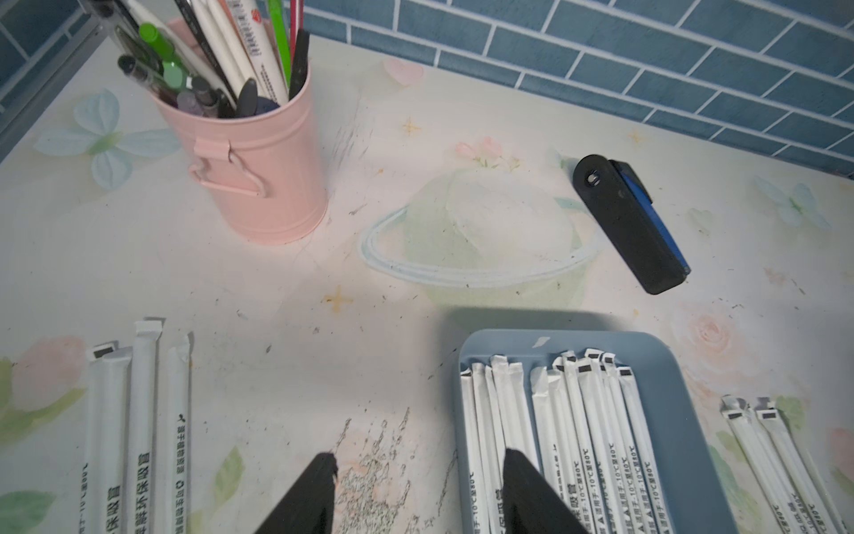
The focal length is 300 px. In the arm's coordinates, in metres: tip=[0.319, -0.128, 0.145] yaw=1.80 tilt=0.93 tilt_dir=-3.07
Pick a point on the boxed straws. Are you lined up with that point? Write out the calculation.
Boxed straws: pixel (578, 417)
Going straight down, the gripper lands at: (377, 445)
Error right in the picture ≈ 0.158 m
Error up in the picture ≈ 0.019 m
Picture right, in the arm's axes = (cos(yaw), sin(yaw)) = (cos(1.80), sin(1.80)) = (-0.227, 0.974)
Picture up, in the arm's axes = (-sin(yaw), cos(yaw)) = (-0.974, -0.227)
Move = error right · picture right + error up · picture up = 0.158 · (-0.227, 0.974) + 0.019 · (-0.974, -0.227) = (-0.054, 0.150) m
New position = tip + move = (0.319, -0.128) + (-0.054, 0.150) = (0.265, 0.022) m
Length of the move = √((-0.054)² + 0.150²) = 0.159 m
Lined up (within 0.02 m)? 0.159 ≥ 0.02, so no
